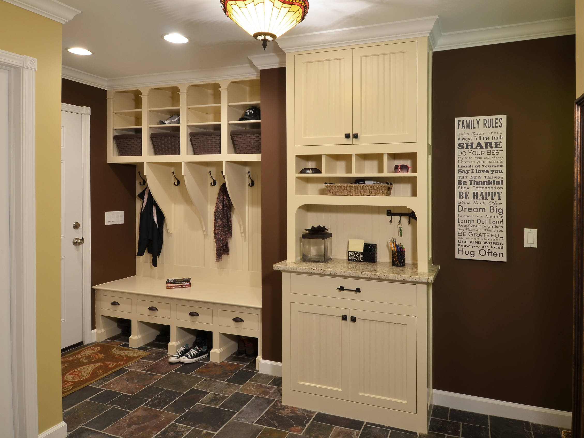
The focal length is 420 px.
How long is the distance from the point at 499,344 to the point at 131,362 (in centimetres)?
281

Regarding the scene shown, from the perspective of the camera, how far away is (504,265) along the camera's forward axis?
263 centimetres

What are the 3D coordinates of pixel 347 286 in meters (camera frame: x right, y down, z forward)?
(0.35, 0.42, 2.59)

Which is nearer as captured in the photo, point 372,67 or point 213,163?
point 372,67

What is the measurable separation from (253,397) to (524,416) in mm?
1755

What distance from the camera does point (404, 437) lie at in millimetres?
2411

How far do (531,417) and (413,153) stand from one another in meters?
1.81

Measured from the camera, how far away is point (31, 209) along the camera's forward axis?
223 cm

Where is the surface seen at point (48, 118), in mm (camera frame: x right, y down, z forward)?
(-1327, -548, 2318)

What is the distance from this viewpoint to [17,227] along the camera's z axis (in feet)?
7.21

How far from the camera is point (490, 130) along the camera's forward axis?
261 centimetres

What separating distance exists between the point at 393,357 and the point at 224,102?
7.73ft

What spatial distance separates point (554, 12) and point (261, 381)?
305cm

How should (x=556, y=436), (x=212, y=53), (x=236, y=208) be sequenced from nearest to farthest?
(x=556, y=436), (x=212, y=53), (x=236, y=208)

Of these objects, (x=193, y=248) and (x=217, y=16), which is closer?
(x=217, y=16)

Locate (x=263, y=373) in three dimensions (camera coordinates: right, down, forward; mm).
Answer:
(-219, 1205, 3276)

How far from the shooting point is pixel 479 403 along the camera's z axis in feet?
8.83

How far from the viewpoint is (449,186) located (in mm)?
2730

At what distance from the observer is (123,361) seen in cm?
349

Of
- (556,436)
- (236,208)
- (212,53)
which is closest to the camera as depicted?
(556,436)

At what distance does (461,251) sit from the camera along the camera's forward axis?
106 inches

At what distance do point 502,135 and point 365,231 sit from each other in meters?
1.08

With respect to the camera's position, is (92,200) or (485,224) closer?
(485,224)
